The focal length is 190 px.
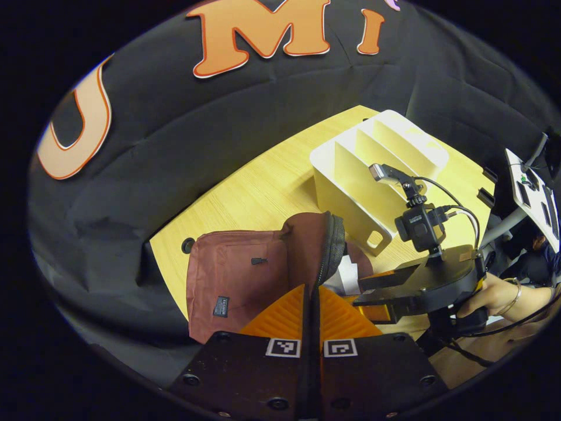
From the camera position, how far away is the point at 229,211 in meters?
0.535

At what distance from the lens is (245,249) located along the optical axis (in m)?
0.346

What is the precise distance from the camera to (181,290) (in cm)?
43.7

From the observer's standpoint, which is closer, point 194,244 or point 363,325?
point 363,325

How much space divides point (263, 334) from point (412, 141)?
554 mm

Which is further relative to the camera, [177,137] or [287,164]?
[287,164]

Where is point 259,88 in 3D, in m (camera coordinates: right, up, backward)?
(-0.066, 0.347, -0.376)

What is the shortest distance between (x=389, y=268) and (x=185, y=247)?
0.556 meters

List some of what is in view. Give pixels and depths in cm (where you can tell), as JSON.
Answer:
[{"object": "desk", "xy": [259, 187], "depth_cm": 55.8}, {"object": "maroon schoolbag", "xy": [243, 275], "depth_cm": 32.3}, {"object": "white bookshelf", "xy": [365, 169]}]

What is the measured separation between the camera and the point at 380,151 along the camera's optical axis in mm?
372

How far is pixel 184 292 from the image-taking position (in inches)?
17.04

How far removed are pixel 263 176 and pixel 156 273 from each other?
1.731 feet

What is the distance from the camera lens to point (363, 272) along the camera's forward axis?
30.6 centimetres

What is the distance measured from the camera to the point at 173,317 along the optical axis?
0.451 meters

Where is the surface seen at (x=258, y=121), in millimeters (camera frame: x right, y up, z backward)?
(-72, 287, -477)

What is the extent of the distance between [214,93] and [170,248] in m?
0.505

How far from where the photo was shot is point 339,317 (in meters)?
0.089

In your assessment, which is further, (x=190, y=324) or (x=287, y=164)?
(x=287, y=164)
